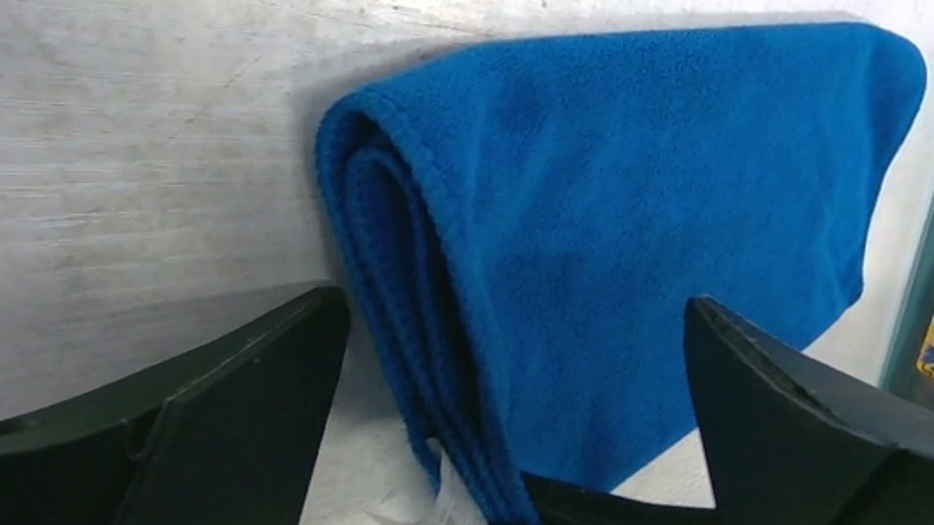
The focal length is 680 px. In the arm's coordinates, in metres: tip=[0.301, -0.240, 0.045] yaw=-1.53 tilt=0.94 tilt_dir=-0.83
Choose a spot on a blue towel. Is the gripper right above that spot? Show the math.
Blue towel: pixel (534, 197)
Spot straight below the gripper: (502, 303)
Offset right in the image ≈ 0.023 m
Offset up in the image ≈ 0.017 m
Image right, in the arm's axes = (cos(yaw), sin(yaw)) = (cos(-1.53), sin(-1.53)) = (0.041, -0.999)
Image up, in the arm's axes = (-sin(yaw), cos(yaw)) = (0.999, 0.041)
Move = offset right × image right + offset up × image up = 0.023 × (0.041, -0.999) + 0.017 × (0.999, 0.041) = (0.018, -0.022) m
New position = tip + move = (0.301, -0.240) + (0.018, -0.022) = (0.319, -0.262) m
Length of the move = √(0.018² + (-0.022)²) = 0.028 m
Lined up (within 0.02 m)? 0.028 ≥ 0.02, so no
